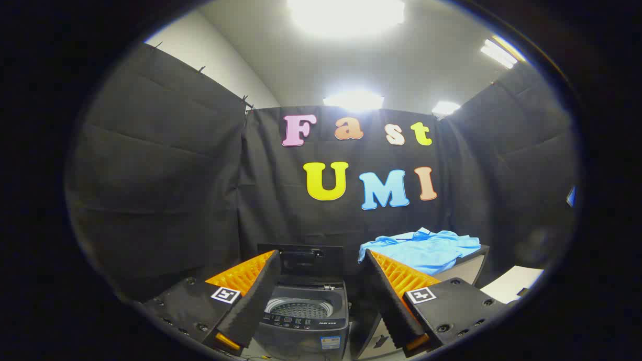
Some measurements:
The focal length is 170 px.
how far away is the surface at 281,60 from the surface at 329,183
A: 463.4 centimetres
B: 98.9 centimetres
C: 214.0 centimetres
-> C
Compare the surface at 281,60 with the surface at 408,255: which one is closer to the camera?
A: the surface at 281,60
B: the surface at 408,255
-> B
ok so the surface at 329,183 and the surface at 325,305, which one is further away from the camera in this shot
A: the surface at 329,183
B: the surface at 325,305
-> A
